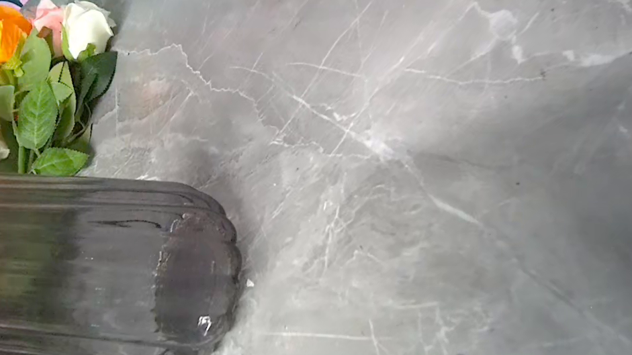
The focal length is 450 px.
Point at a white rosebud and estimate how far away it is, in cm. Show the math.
Pixel: (87, 23)
Edges: (88, 2), (89, 55)
Span in the image = √((89 - 88)² + (55 - 2)²) = 53 px
True span ≈ 4.9 cm
Distance from the camera = focal length × true span / span in the image = 450 × 4.9 / 53 = 41.6 cm
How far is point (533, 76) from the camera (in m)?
0.180
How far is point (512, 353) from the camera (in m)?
0.160
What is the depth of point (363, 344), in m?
0.198
